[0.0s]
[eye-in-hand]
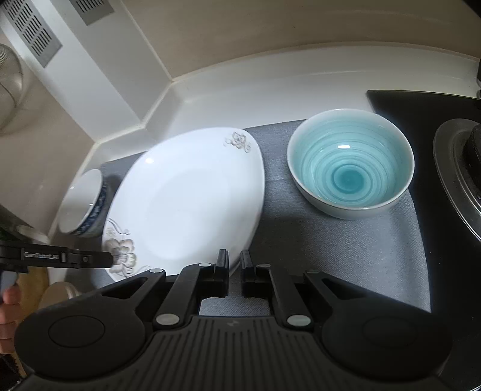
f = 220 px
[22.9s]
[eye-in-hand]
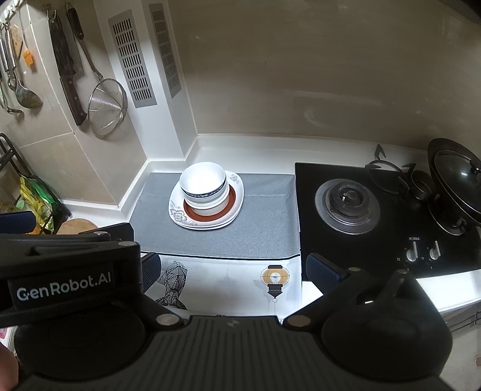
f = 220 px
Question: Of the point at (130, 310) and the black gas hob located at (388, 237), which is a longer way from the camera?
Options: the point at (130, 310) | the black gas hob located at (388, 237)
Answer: the black gas hob located at (388, 237)

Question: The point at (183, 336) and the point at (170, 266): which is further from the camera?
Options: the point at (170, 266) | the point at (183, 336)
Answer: the point at (170, 266)

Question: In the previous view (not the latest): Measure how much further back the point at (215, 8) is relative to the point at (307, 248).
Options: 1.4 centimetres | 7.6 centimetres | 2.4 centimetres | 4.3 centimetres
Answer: 7.6 centimetres

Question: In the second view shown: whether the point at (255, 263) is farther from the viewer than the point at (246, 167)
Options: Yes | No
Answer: No

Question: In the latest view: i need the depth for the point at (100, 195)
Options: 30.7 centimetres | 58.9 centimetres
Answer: 58.9 centimetres

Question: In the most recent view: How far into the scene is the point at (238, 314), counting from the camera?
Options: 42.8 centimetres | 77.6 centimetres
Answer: 42.8 centimetres

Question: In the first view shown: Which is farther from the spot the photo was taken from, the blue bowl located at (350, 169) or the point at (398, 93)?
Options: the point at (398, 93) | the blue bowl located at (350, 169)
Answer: the point at (398, 93)

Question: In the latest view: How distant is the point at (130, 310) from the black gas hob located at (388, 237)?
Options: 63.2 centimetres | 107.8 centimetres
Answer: 63.2 centimetres

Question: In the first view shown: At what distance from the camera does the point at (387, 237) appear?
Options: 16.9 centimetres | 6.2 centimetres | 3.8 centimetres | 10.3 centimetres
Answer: 16.9 centimetres

